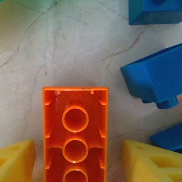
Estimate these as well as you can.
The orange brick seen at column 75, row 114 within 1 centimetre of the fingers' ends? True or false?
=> False
